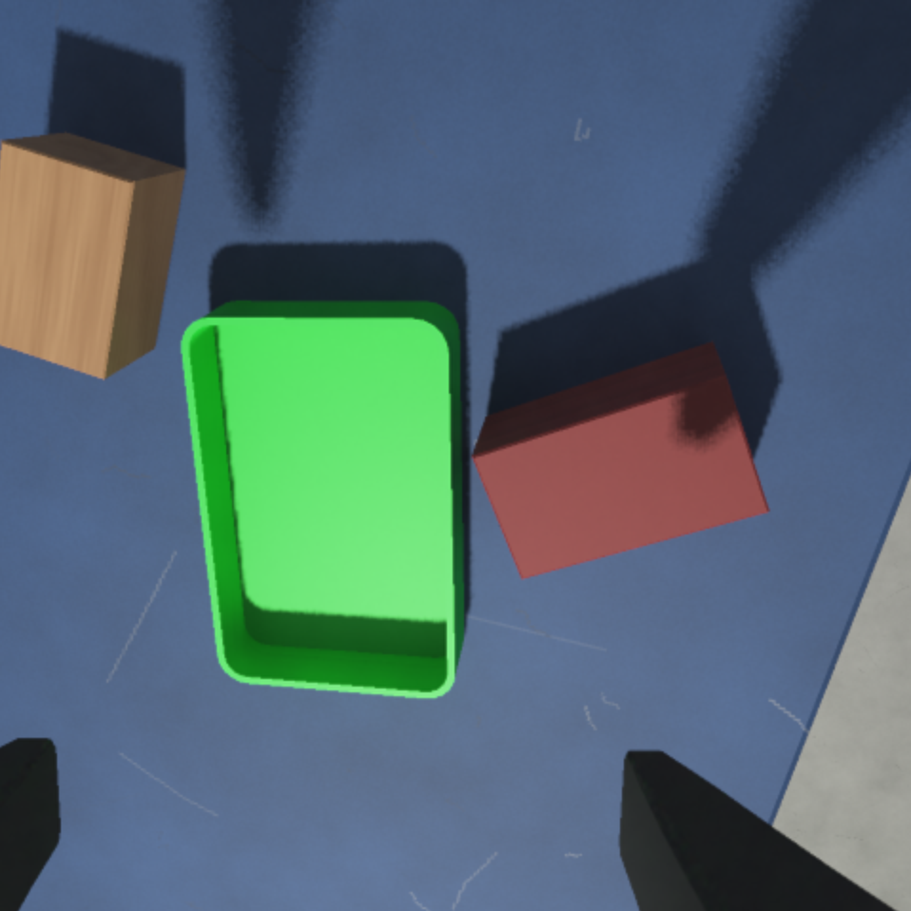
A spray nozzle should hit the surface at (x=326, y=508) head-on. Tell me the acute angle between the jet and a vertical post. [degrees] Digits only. 0
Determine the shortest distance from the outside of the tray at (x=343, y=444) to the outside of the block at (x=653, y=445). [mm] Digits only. 5
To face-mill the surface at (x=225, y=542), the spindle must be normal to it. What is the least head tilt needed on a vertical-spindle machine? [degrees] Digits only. 90
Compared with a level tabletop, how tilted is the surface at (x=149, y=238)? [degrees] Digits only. 90
